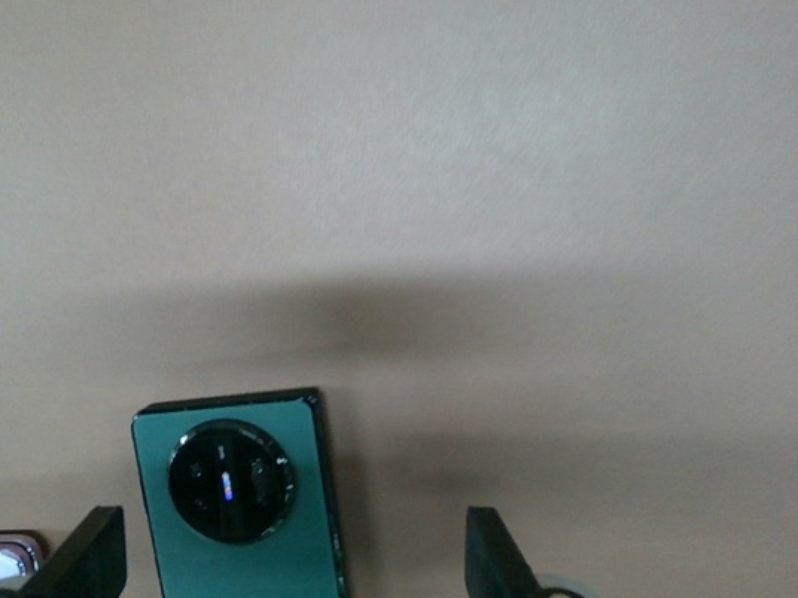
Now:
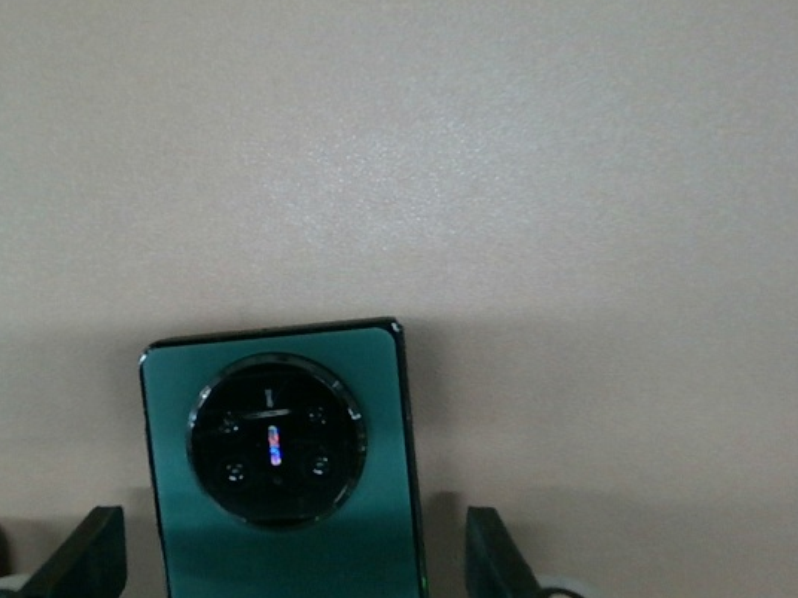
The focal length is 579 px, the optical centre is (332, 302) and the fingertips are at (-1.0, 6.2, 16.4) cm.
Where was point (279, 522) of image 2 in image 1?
[235, 539]
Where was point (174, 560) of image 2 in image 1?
[164, 566]
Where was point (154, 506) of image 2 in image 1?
[147, 528]
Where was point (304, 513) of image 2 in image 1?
[251, 534]
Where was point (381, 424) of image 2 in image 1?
[304, 472]
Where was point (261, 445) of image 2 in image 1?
[218, 486]
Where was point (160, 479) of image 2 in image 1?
[150, 508]
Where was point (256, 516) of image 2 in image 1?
[219, 535]
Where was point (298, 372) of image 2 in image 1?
[241, 434]
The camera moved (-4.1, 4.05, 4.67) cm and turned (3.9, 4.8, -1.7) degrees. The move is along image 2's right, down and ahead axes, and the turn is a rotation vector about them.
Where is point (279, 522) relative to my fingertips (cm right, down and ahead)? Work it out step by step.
Match in image 1: (235, 539)
Lens distortion: small
Without the rotation = (235, 539) rotated by (-3.9, -4.8, 1.7) degrees = (172, 588)
Parallax in x = 172 − 279 = -107 px
Pixels from centre = 172 − 332 = -160 px
Depth = (focal length × move right − pixels from centre × move ahead) / parallax = (579 × (-4.1) − (-160) × 4.67) / (-107) = (-2373.9 − (-747.2)) / (-107) = -1626.7 / (-107) = 15.2 cm
Right of the camera = (x − centre x) × depth / focal length = (279 − 332) × 15.2 / 579 = -1.4 cm
Down from the camera = (y − centre y) × depth / focal length = (522 − 302) × 15.2 / 579 = 5.8 cm
From the fingertips = (right, down, depth) − fingertips = (-1.4, 5.8, 15.2) − (-1.0, 6.2, 16.4) = (-0.4, -0.4, -1.2) cm
Between the fingers? yes
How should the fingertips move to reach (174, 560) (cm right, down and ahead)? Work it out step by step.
Match in image 1: (164, 566)
Lens distortion: small
Without the rotation = (164, 566) rotated by (-3.9, -4.8, 1.7) degrees = (94, 618)
Parallax in x = 94 − 174 = -80 px
Pixels from centre = 94 − 332 = -238 px
Depth = (focal length × move right − pixels from centre × move ahead) / parallax = (579 × (-4.1) − (-238) × 4.67) / (-80) = (-2373.9 − (-1111.46)) / (-80) = -1262.44 / (-80) = 15.8 cm
Right of the camera = (x − centre x) × depth / focal length = (174 − 332) × 15.8 / 579 = -4.3 cm
Down from the camera = (y − centre y) × depth / focal length = (560 − 302) × 15.8 / 579 = 7.0 cm
From the fingertips = (right, down, depth) − fingertips = (-4.3, 7.0, 15.8) − (-1.0, 6.2, 16.4) = (-3.3, 0.8, -0.6) cm
Between the fingers? maybe
